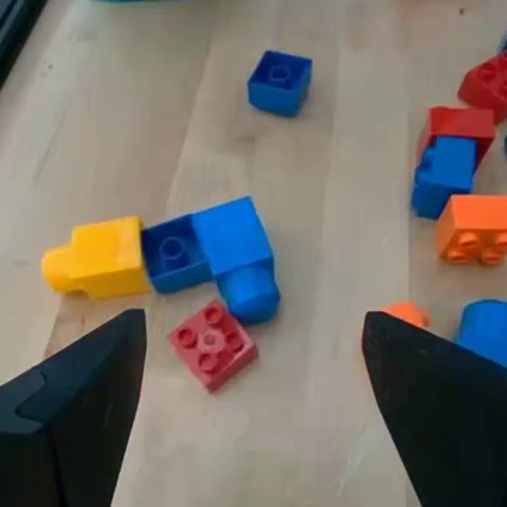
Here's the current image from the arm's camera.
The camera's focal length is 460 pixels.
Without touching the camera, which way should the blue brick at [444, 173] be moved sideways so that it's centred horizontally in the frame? left
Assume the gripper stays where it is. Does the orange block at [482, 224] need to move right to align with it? no
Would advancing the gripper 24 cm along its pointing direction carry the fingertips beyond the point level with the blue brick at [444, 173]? yes
